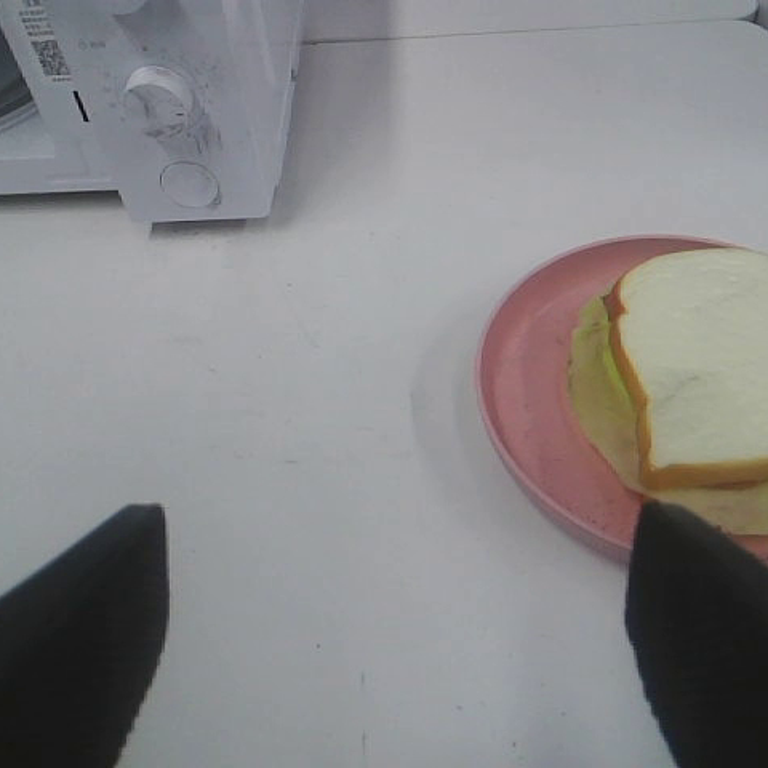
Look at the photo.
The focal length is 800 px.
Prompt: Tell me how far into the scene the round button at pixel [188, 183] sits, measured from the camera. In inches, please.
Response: 19.6 in

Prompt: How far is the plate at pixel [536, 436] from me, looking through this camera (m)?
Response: 0.414 m

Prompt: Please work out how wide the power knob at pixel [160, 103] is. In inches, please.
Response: 1.5 in

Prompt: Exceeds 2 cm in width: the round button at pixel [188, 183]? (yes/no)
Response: yes

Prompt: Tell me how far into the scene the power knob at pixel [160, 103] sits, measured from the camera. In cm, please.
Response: 43.6 cm

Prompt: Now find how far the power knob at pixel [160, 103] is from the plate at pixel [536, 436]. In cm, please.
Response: 26.9 cm

